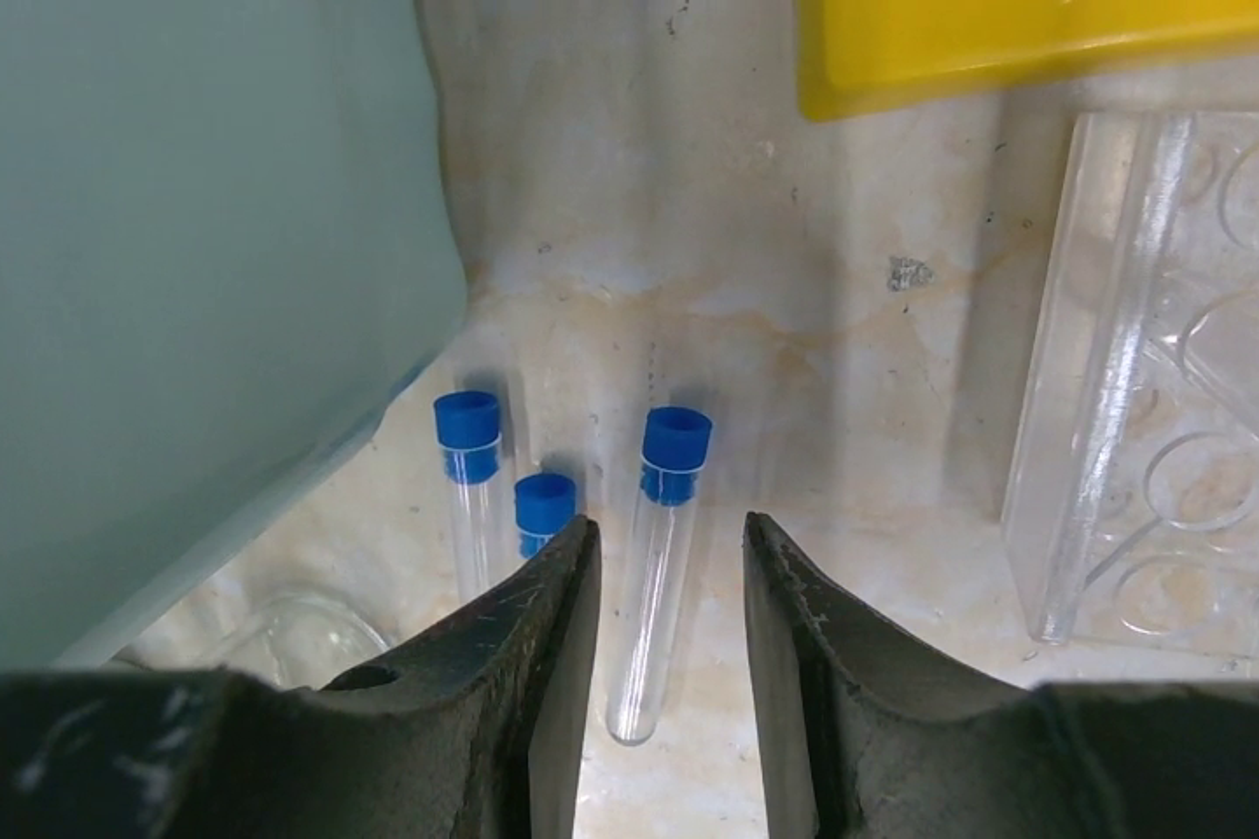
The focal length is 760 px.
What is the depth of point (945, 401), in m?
0.139
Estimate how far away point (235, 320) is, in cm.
8.3
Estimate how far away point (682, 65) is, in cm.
12.7
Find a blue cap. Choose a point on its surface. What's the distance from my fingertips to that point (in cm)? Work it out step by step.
Where the fingertips would meet: at (672, 529), depth ≈ 14.9 cm
Blue cap: at (467, 411), depth ≈ 15.2 cm
Forward = object depth − fingertip depth = 15.2 − 14.9 = 0.3 cm
Right of the fingertips ≈ -4.1 cm
Down from the fingertips ≈ -2.3 cm
Straight-line distance = √(forward² + right² + down²) = √(0.3² + (-4.1)² + (-2.3)²) = 4.7 cm
